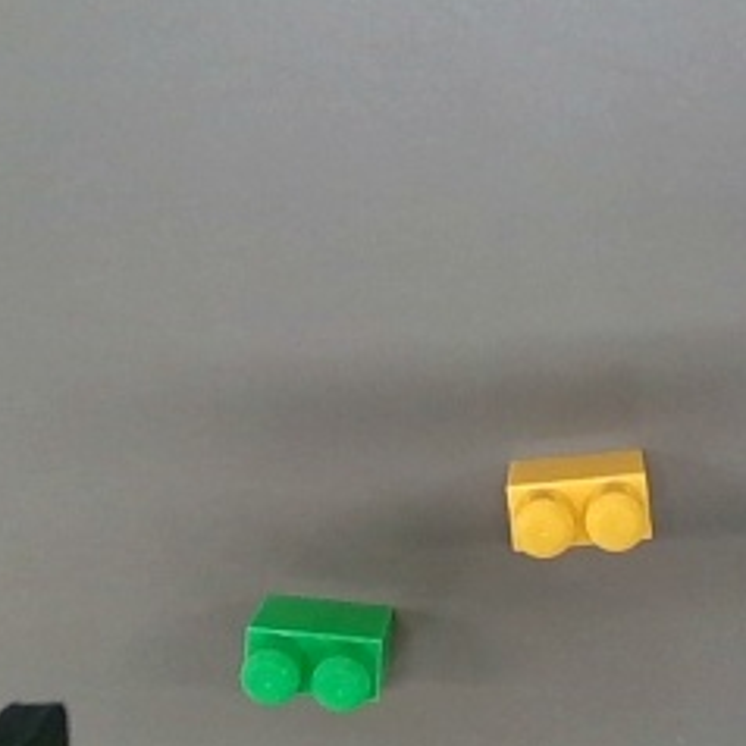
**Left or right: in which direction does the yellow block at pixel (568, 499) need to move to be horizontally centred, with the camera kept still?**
left

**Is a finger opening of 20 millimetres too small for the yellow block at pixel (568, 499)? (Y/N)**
Y

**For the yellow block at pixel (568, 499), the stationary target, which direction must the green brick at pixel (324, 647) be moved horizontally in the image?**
right

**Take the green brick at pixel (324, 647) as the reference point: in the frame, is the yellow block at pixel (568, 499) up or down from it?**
up

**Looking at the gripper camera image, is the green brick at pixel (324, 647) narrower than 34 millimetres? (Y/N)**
N

